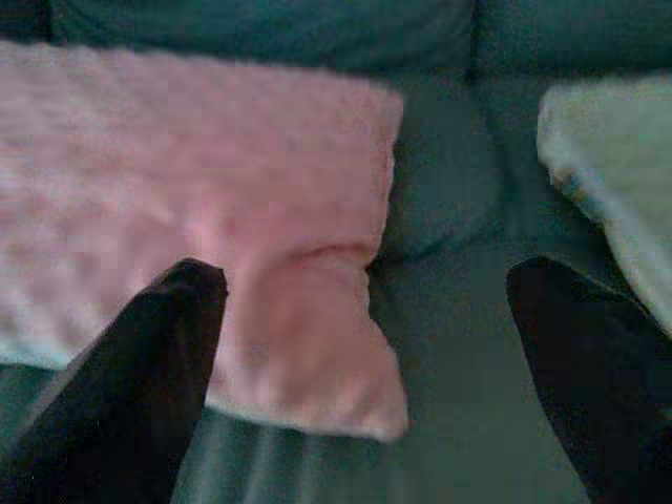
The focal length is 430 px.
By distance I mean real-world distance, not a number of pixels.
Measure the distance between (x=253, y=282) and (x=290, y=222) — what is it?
3.4 centimetres

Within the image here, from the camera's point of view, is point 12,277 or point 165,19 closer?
point 12,277

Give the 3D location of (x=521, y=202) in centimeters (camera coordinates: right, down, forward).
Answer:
(12.5, -3.1, 28.4)

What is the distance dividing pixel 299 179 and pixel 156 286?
0.123 meters

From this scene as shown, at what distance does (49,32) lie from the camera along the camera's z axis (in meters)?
0.470

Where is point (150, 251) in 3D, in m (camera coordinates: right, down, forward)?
(-0.064, 0.001, 0.145)

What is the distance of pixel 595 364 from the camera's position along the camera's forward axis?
0.225ft

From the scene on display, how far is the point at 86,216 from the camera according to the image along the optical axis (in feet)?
0.498

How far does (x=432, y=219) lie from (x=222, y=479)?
18.7cm

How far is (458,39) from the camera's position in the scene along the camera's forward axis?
1.489 ft

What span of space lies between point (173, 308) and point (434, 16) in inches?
18.40

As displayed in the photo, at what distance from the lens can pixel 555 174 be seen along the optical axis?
282 mm

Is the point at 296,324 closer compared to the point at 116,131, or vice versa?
the point at 296,324

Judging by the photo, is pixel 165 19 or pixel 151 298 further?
pixel 165 19

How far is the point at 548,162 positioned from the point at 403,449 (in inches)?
8.90

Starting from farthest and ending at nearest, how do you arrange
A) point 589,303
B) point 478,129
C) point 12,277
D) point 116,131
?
point 478,129
point 116,131
point 12,277
point 589,303

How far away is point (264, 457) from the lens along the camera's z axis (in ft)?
0.508

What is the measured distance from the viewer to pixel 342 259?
0.598 feet

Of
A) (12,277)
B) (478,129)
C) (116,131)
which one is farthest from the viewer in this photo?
(478,129)

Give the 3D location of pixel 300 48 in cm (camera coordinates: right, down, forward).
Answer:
(-3.8, -21.1, 44.5)

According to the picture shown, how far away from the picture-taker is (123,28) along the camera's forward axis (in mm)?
449

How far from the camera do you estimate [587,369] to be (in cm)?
7.1

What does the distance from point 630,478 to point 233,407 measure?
115 millimetres
